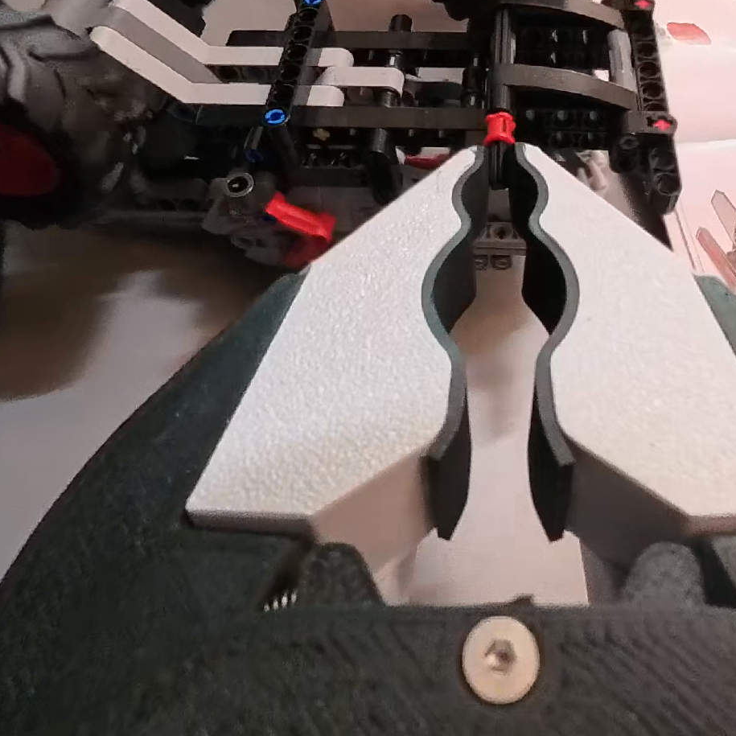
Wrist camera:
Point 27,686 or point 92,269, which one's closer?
point 27,686

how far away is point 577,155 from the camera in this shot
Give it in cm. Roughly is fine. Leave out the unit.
17

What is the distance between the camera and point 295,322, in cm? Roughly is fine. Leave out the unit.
9

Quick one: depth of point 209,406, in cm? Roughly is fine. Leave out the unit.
8

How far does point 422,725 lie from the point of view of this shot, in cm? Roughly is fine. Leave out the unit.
5

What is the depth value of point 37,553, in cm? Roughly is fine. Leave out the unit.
7

